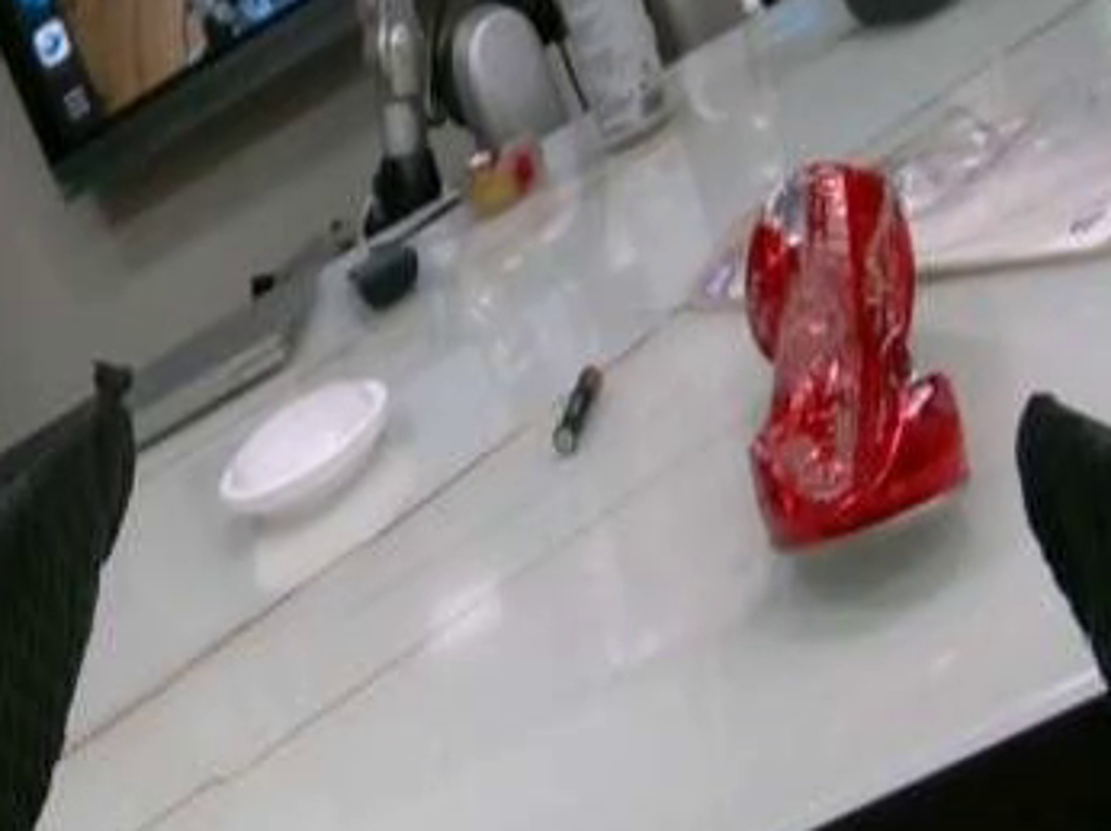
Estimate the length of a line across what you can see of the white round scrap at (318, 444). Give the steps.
Real size ≈ 9.2 cm
Edge pixels: (223, 492), (387, 411)
Apparent size = √((387 − 223)² + (492 − 411)²) = 183 px
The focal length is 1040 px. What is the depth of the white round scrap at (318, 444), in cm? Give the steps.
Distance = focal length × real size ÷ apparent size = 1040 × 9.2 ÷ 183 = 52.3 cm
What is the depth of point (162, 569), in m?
0.553
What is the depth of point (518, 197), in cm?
80.5
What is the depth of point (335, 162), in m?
2.545
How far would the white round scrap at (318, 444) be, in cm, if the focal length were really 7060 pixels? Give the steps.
Distance = focal length × real size ÷ apparent size = 7060 × 9.2 ÷ 183 = 354.9 cm
